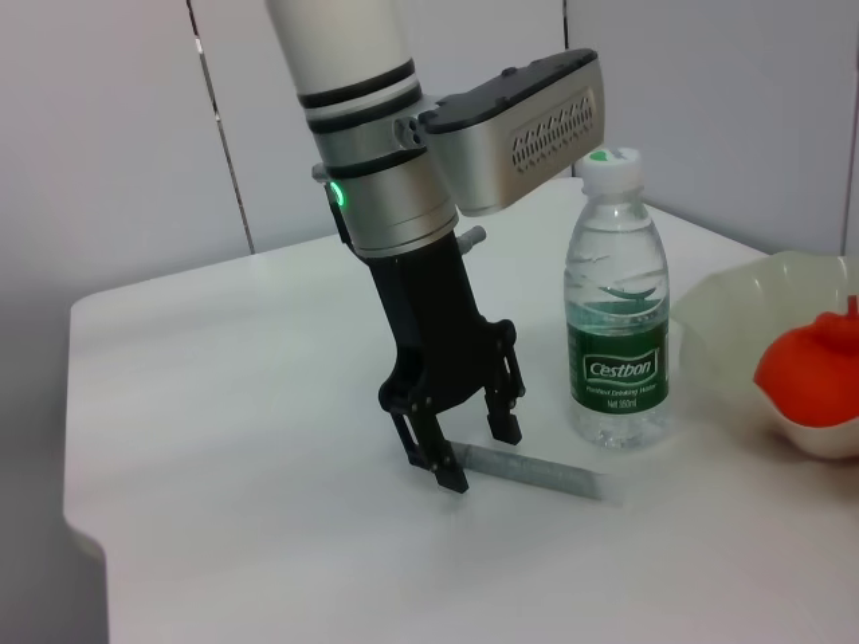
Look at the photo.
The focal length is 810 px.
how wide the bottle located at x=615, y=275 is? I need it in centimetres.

Roughly 5.7 cm

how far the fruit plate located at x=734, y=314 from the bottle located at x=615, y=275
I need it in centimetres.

Roughly 15.1 cm

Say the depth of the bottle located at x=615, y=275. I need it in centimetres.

Roughly 45.3 cm

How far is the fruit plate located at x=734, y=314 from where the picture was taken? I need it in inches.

Roughly 22.0 in

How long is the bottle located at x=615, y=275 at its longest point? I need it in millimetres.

Roughly 179 mm

